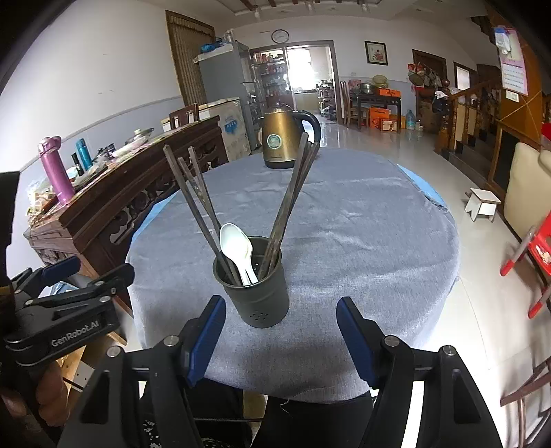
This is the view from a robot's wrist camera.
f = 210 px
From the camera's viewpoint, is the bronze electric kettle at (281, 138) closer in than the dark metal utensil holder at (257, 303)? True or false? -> False.
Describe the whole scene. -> A long table with a blue-grey checked covering stands in a bright room with white walls and a pale floor. On it are a dark holder filled with long utensils and a bronze kettle with a dark handle. Wooden furniture lines the left side, a staircase is on the right, and black robot parts show along the bottom and left edges.
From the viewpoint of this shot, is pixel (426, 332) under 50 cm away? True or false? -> True.
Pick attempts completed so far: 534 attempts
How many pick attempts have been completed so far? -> 534 pick attempts have been completed so far.
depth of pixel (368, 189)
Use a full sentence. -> From the lens, pixel (368, 189) is about 50.6 cm away.
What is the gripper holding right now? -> Nothing that can be seen.
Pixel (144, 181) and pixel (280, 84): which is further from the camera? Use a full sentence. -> Between pixel (280, 84) and pixel (144, 181), the one that lies farther from the camera is pixel (280, 84).
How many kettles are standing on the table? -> There is one kettle on the table.
